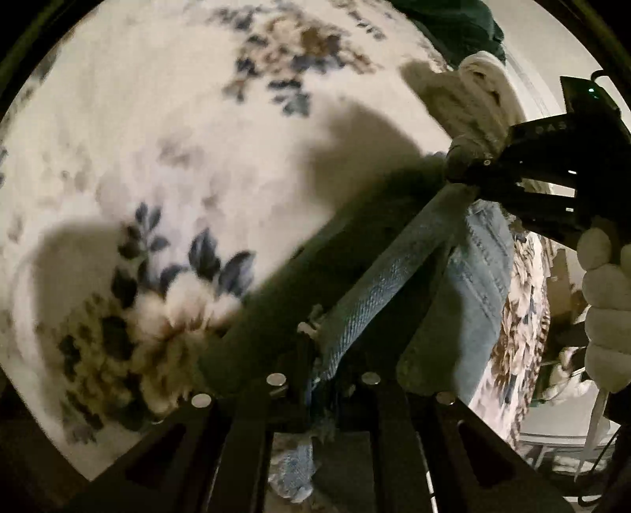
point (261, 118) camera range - 20.8 cm
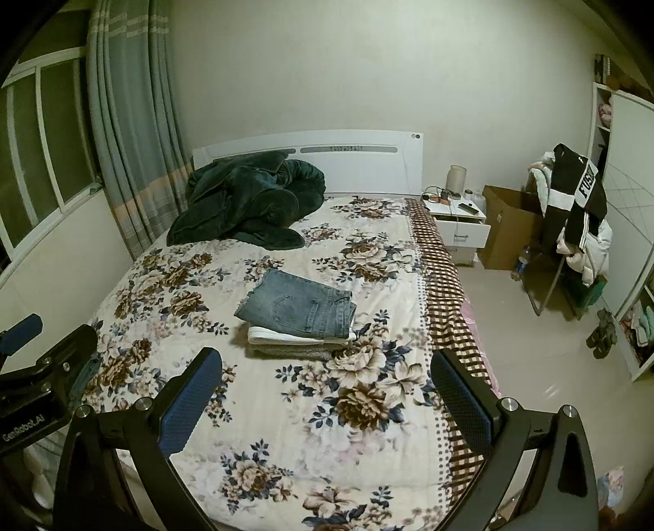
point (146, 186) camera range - 144.1 cm
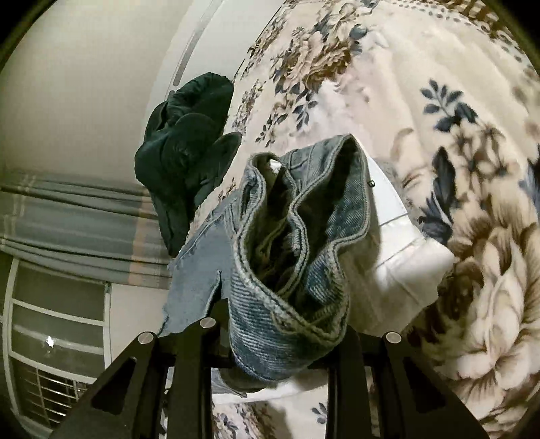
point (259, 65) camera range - 65.0 cm
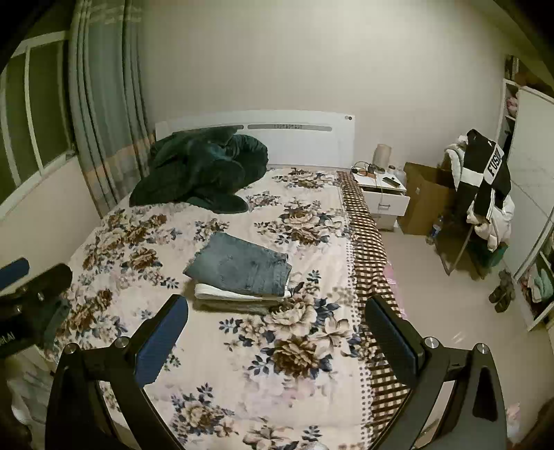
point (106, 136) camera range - 119.8 cm
